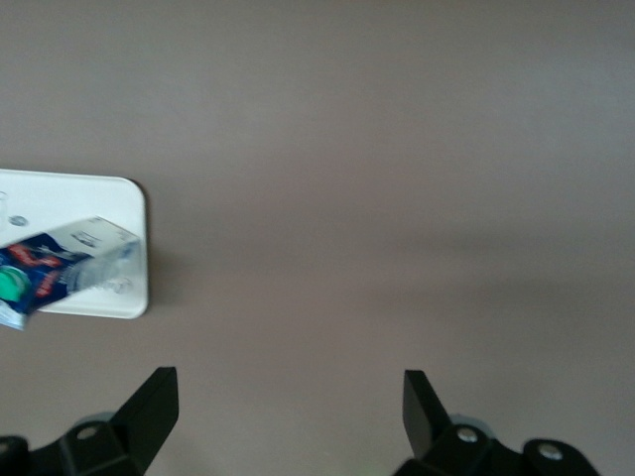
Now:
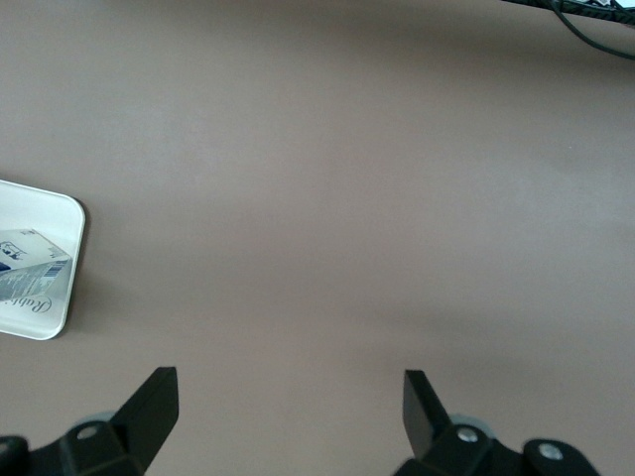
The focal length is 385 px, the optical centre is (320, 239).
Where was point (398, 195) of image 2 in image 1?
[457, 117]
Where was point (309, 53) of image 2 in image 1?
out of view
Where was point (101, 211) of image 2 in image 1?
[157, 187]
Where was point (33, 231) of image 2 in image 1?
[98, 218]
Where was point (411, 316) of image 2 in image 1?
[485, 242]
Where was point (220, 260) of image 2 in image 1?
[282, 216]
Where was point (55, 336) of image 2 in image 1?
[141, 313]
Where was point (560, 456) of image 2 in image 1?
on the gripper
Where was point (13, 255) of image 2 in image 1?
[89, 243]
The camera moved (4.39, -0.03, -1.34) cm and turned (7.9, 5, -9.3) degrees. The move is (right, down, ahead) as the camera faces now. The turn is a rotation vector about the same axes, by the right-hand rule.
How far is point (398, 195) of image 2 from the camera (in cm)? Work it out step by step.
In image 1: (457, 117)
Lens distortion: small
Corrected for the turn = (457, 117) rotated by (-7.9, -5, 9.3) degrees = (430, 195)
Parallax in x = 430 − 398 = 32 px
Pixels from centre = 430 − 320 = 110 px
Depth = (focal length × move right − pixels from centre × move ahead) ÷ parallax = (385 × 4.39 − 110 × (-1.34)) ÷ 32 = (1690.15 − (-147.4)) ÷ 32 = 1837.55 ÷ 32 = 57.4 cm
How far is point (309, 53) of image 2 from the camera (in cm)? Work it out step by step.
In image 1: out of view, so can't triangulate
Depth by eye ≈ 55.1 cm
